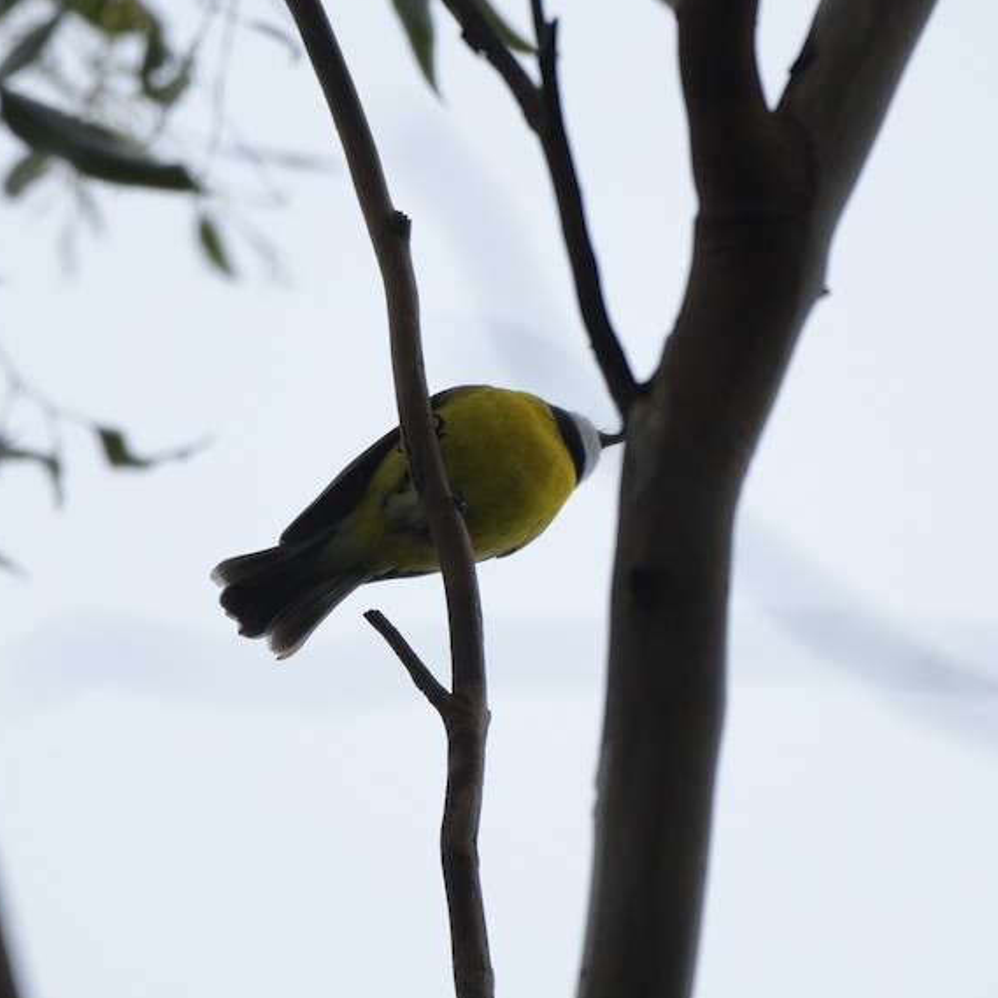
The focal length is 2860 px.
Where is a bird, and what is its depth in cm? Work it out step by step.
Pixel: (393, 523)
Edges: (230, 611), (583, 418)
Apparent size = sqrt((583 - 230)^2 + (611 - 418)^2) = 402 px
Physical size: about 12.8 cm
Depth = focal length * physical size / apparent size = 2860 * 12.8 / 402 = 91.1 cm
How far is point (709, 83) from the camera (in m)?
0.52
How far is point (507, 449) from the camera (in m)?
0.90
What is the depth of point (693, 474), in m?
0.51
